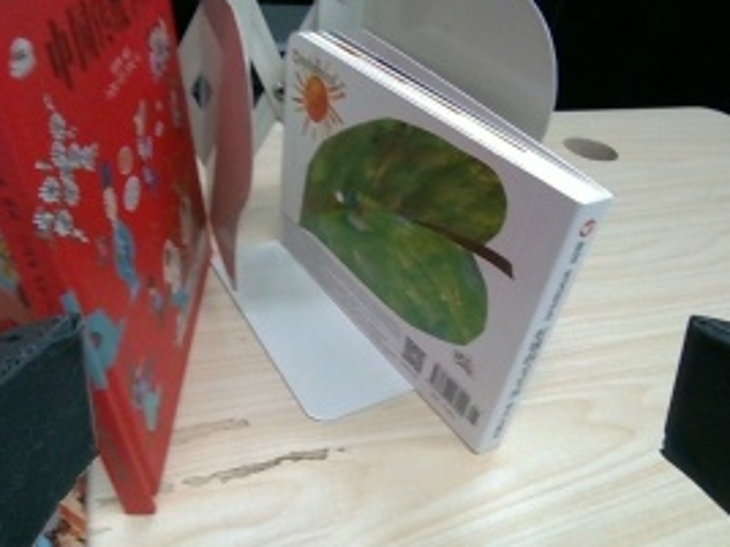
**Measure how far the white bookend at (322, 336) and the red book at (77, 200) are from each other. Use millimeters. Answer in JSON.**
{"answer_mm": 167}

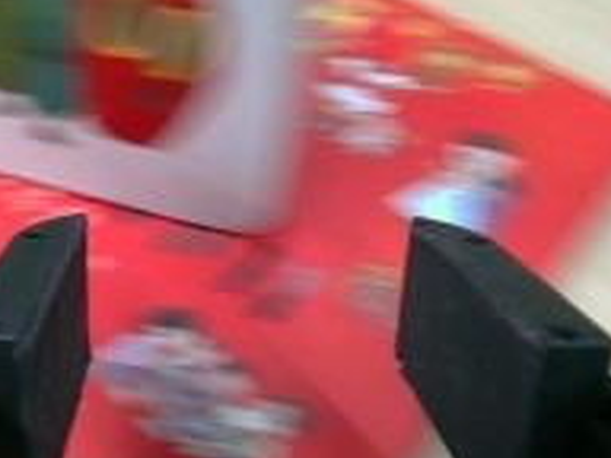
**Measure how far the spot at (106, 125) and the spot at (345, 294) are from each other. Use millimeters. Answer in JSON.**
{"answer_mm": 57}

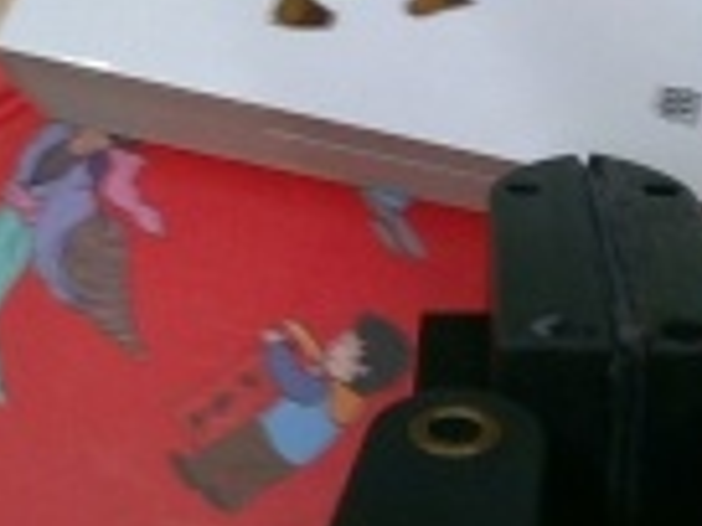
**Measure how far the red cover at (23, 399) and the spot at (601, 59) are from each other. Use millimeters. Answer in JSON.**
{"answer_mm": 69}

